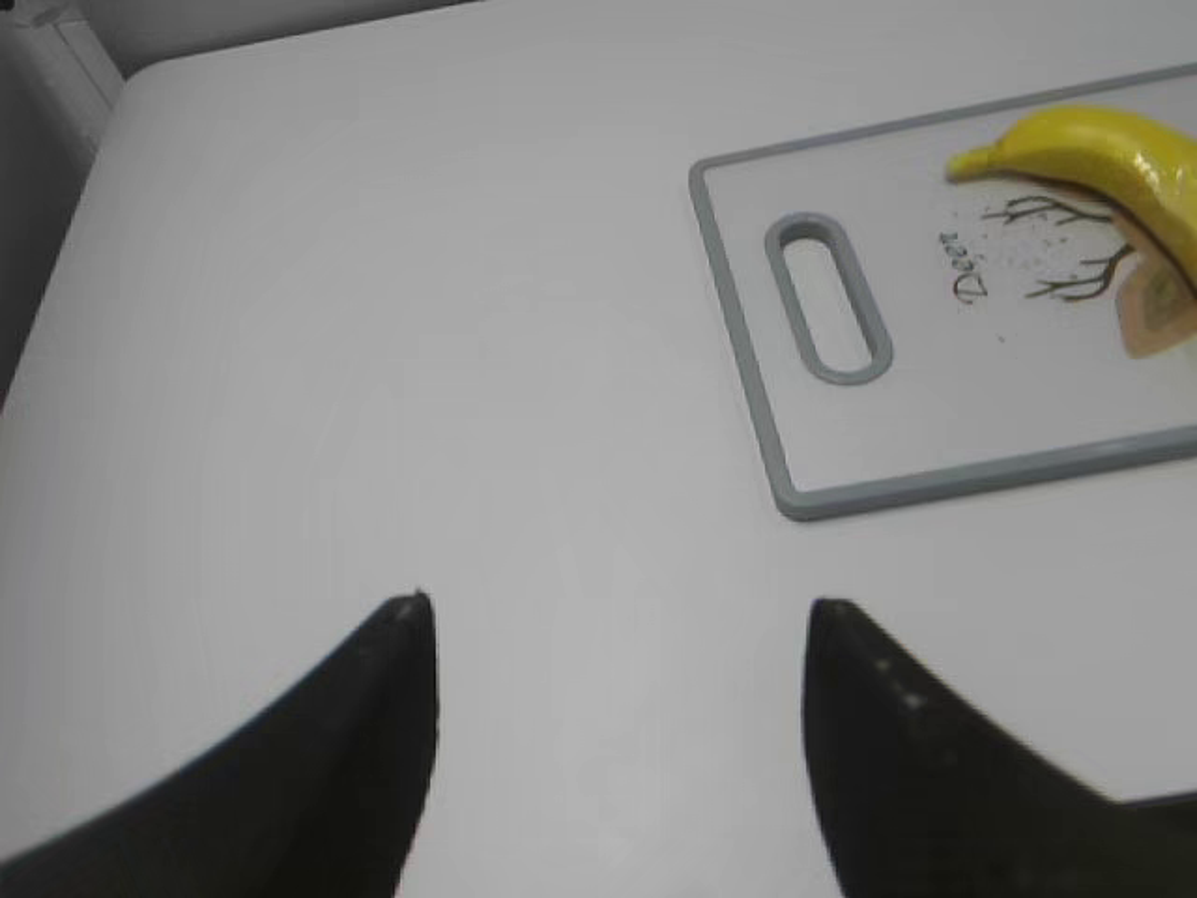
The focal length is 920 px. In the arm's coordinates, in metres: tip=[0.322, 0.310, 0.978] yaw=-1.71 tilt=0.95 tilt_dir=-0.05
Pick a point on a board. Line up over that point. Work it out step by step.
Board: pixel (749, 337)
Going straight down, the gripper lands at: (683, 890)
Gap right in the picture ≈ 0.039 m
Gap up in the picture ≈ 0.229 m
Picture right, in the arm's axes = (cos(yaw), sin(yaw)) = (cos(-1.71), sin(-1.71)) = (-0.139, -0.990)
Picture up, in the arm's axes = (-sin(yaw), cos(yaw)) = (0.990, -0.139)
Move = gap right × picture right + gap up × picture up = 0.039 × (-0.139, -0.990) + 0.229 × (0.990, -0.139) = (0.221, -0.070) m
Goal = tip + move = (0.322, 0.310) + (0.221, -0.070) = (0.543, 0.240) m
Distance to move = √(0.221² + (-0.070)²) = 0.232 m
Lined up before the move (within 0.02 m)? 0.232 ≥ 0.02, so no
